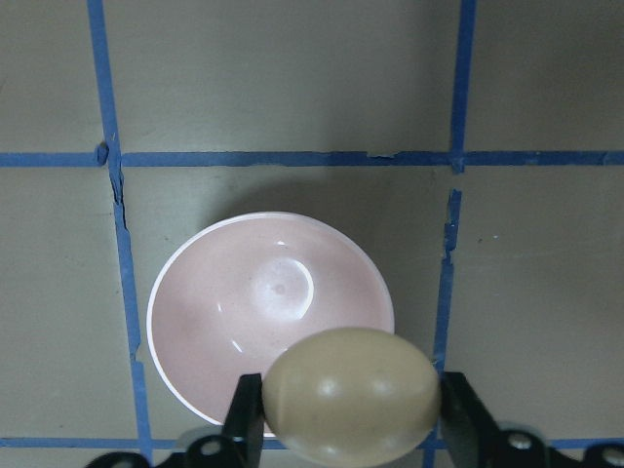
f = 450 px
true distance the point at x=342, y=303 to the point at x=473, y=292 (millimetres): 102
est. distance the point at x=417, y=359 to the point at x=118, y=414 (millimetres): 321
distance the point at x=417, y=230 to the point at x=350, y=204 (millimetres): 53
the point at x=118, y=414 z-depth (millimetres): 374
